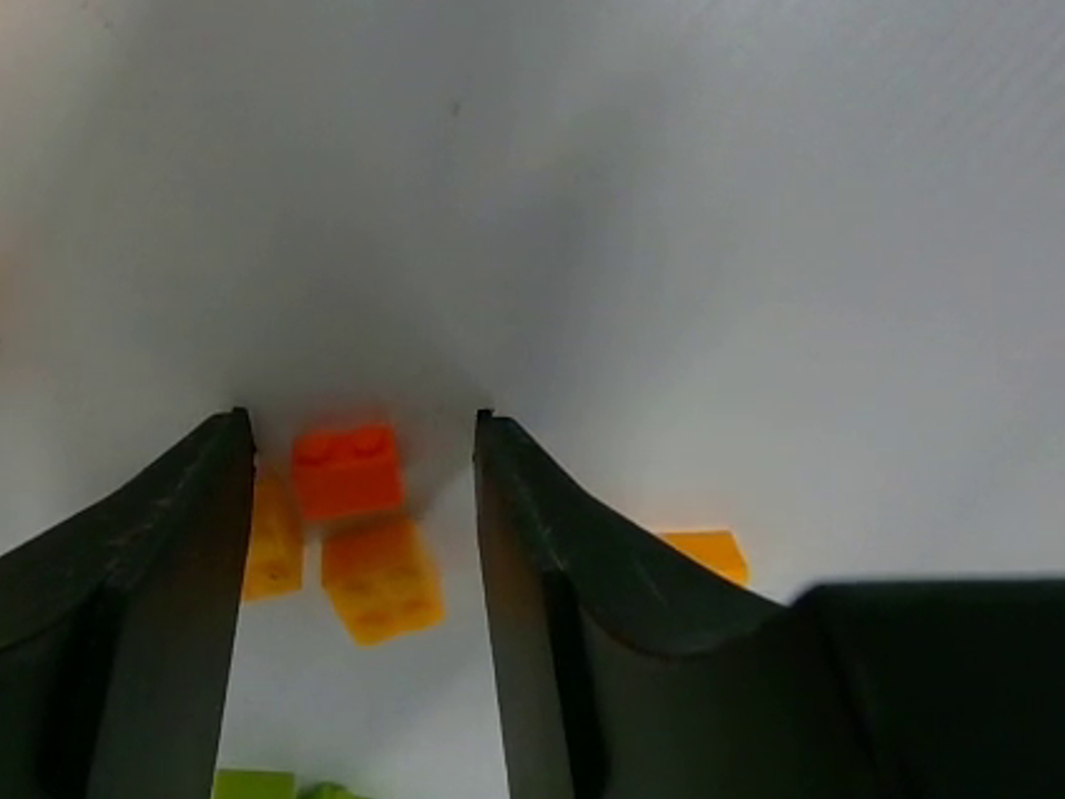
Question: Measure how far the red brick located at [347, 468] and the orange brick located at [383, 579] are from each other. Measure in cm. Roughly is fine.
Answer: Roughly 2 cm in a straight line.

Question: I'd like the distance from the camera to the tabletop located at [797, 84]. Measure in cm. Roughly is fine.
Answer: 13 cm from the camera.

